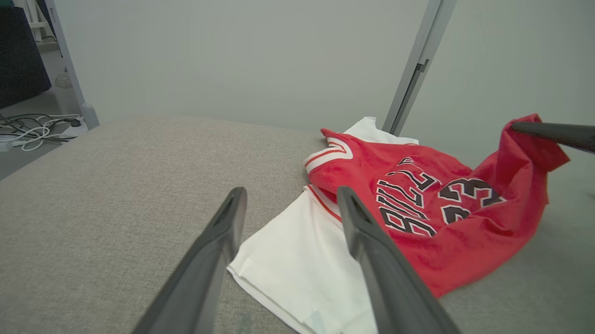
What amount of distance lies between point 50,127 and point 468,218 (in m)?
1.51

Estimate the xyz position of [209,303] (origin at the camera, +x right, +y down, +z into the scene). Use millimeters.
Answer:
(-25, 40, 66)

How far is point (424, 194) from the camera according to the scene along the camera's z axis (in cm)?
28.3

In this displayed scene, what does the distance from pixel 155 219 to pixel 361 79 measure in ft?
2.03

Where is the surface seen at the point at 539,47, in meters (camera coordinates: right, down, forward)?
(0.665, -0.323, 0.586)

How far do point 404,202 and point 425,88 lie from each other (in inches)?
21.74

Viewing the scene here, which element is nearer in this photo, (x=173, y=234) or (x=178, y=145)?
(x=173, y=234)

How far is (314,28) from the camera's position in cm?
58.7

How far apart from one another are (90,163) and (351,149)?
12.95 inches

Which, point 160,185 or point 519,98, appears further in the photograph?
point 519,98

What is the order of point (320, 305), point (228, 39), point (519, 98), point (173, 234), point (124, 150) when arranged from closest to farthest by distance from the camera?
point (320, 305) → point (173, 234) → point (124, 150) → point (228, 39) → point (519, 98)

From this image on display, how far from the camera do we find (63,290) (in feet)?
0.51

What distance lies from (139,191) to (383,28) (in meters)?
0.64

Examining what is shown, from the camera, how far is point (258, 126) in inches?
17.17

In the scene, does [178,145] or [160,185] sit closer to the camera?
[160,185]

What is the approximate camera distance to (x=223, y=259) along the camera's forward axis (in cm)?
7.7

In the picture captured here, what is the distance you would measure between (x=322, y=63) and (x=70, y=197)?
595mm

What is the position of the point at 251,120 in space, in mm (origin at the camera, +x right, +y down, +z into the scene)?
(-143, -135, 725)

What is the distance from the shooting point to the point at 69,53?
61.4cm

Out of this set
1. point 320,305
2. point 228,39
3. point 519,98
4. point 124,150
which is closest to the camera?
point 320,305

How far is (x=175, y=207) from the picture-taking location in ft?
0.74

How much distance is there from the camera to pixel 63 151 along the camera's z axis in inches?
11.79

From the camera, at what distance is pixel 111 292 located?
0.16 m
